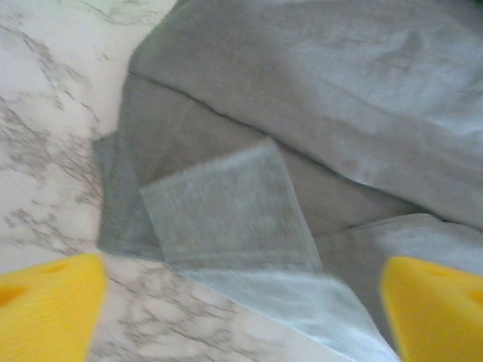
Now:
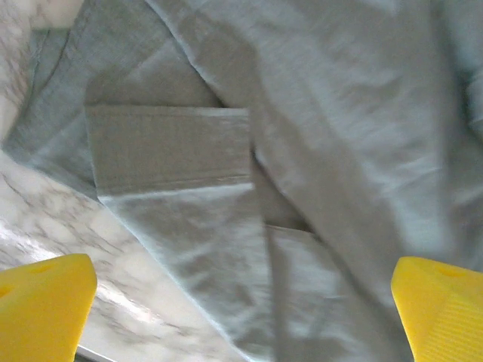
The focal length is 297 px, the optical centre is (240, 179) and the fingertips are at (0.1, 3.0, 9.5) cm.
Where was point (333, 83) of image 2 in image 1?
[351, 66]
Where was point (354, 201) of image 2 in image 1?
[456, 163]
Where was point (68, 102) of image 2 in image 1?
[133, 184]
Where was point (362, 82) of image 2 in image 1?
[380, 52]
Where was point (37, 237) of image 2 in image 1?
[149, 324]
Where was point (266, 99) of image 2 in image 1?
[299, 109]
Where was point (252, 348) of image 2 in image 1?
out of view
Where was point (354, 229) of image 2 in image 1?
[480, 191]
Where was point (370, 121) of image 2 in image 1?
[412, 80]
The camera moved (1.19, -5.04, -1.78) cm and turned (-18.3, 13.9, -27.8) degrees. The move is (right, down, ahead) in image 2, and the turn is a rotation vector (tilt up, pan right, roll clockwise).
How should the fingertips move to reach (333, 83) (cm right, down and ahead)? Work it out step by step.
Same point in image 1: (351, 66)
Lens distortion: small
With the camera's turn undone = (351, 66) rotated by (18.3, -13.9, 27.8) degrees = (352, 16)
Parallax in y = 16 - 83 = -67 px
Pixels from centre = 16 - 179 = -163 px
Depth = (focal length × move down - pixels from centre × move ahead) / parallax = (297 × (-5.04) - (-163) × (-1.78)) / (-67) = (-1496.88 - 290.14) / (-67) = -1787.02 / (-67) = 26.7 cm
Right of the camera = (x - centre x) × depth / focal length = (333 - 240) × 26.7 / 297 = 8.4 cm
Down from the camera = (y - centre y) × depth / focal length = (83 - 179) × 26.7 / 297 = -8.6 cm
Offset = (right, down, depth) - fingertips = (8.4, -8.6, 26.7) - (0.1, 3.0, 9.5) = (8.3, -11.6, 17.2) cm
Would closing now pinch that exact spot? no
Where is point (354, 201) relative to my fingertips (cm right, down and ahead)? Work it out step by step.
Same point in image 1: (456, 163)
Lens distortion: small
With the camera's turn undone = (456, 163) rotated by (18.3, -13.9, 27.8) degrees = (371, 153)
Parallax in y = 153 - 201 = -48 px
Pixels from centre = 153 - 179 = -26 px
Depth = (focal length × move down - pixels from centre × move ahead) / parallax = (297 × (-5.04) - (-26) × (-1.78)) / (-48) = (-1496.88 - 46.28) / (-48) = -1543.16 / (-48) = 32.1 cm
Right of the camera = (x - centre x) × depth / focal length = (354 - 240) × 32.1 / 297 = 12.3 cm
Down from the camera = (y - centre y) × depth / focal length = (201 - 179) × 32.1 / 297 = 2.4 cm
Offset = (right, down, depth) - fingertips = (12.3, 2.4, 32.1) - (0.1, 3.0, 9.5) = (12.2, -0.6, 22.6) cm
Would closing now pinch that exact spot? no
